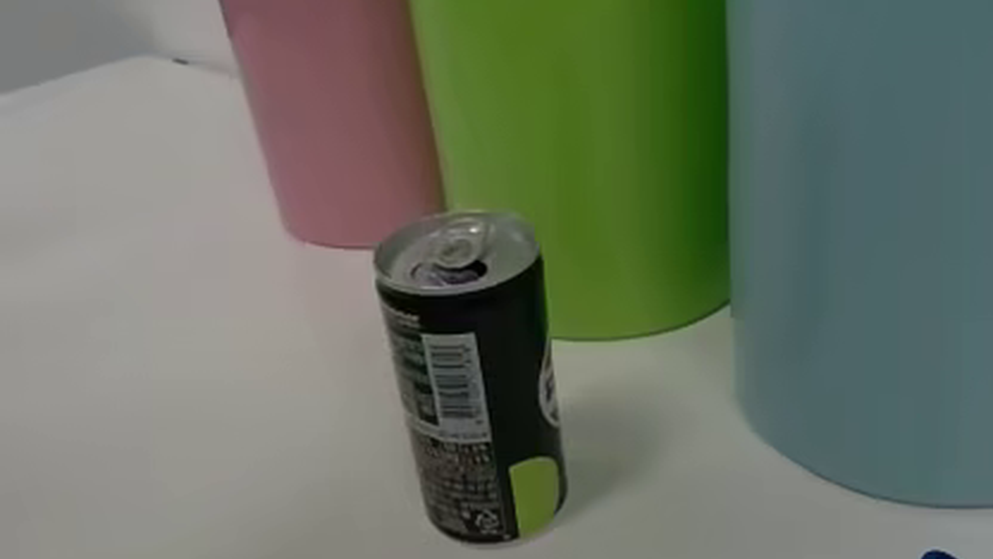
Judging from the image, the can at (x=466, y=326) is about 11.2 cm long.
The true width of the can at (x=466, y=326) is 4.7 cm.
